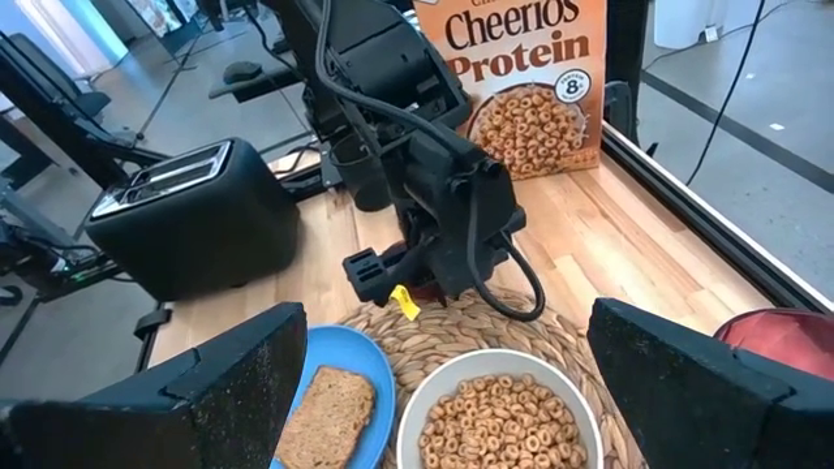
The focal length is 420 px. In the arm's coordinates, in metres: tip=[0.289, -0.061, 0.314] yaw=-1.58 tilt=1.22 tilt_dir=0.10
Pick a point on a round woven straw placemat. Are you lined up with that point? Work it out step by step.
Round woven straw placemat: pixel (461, 327)
Going straight down, the gripper lands: below the picture
Error right in the picture ≈ -0.044 m
Error up in the picture ≈ 0.219 m
Picture right, in the arm's axes = (cos(yaw), sin(yaw)) = (cos(-1.58), sin(-1.58)) = (-0.009, -1.000)
Picture up, in the arm's axes = (-sin(yaw), cos(yaw)) = (1.000, -0.009)
Move = error right · picture right + error up · picture up = -0.044 · (-0.009, -1.000) + 0.219 · (1.000, -0.009) = (0.219, 0.042) m
New position = tip + move = (0.289, -0.061) + (0.219, 0.042) = (0.508, -0.019) m
Distance to move = √(0.219² + 0.042²) = 0.223 m
Lined up (within 0.02 m)? 0.223 ≥ 0.02, so no
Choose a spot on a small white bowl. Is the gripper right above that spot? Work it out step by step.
Small white bowl: pixel (485, 362)
Going straight down, the gripper lands: below the picture
Error right in the picture ≈ -0.018 m
Error up in the picture ≈ 0.137 m
Picture right, in the arm's axes = (cos(yaw), sin(yaw)) = (cos(-1.58), sin(-1.58)) = (-0.009, -1.000)
Picture up, in the arm's axes = (-sin(yaw), cos(yaw)) = (1.000, -0.009)
Move = error right · picture right + error up · picture up = -0.018 · (-0.009, -1.000) + 0.137 · (1.000, -0.009) = (0.137, 0.017) m
New position = tip + move = (0.289, -0.061) + (0.137, 0.017) = (0.426, -0.044) m
Distance to move = √(0.137² + 0.017²) = 0.138 m
Lined up (within 0.02 m)? 0.138 ≥ 0.02, so no
